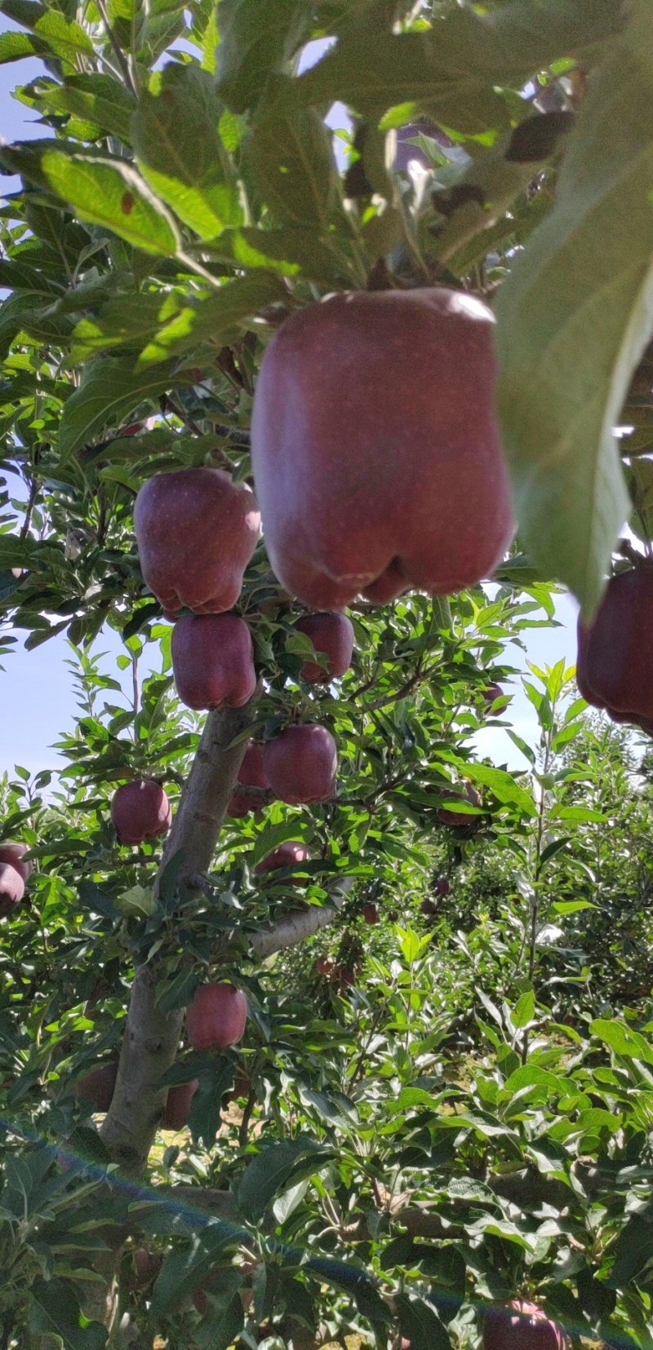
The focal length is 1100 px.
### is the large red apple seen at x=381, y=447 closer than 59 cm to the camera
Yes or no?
Yes

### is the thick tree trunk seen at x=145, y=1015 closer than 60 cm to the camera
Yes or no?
No

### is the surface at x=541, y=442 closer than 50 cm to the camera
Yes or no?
Yes

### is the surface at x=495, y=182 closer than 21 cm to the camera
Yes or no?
No

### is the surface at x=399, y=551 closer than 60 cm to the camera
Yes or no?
Yes

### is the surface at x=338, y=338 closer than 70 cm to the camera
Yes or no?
Yes

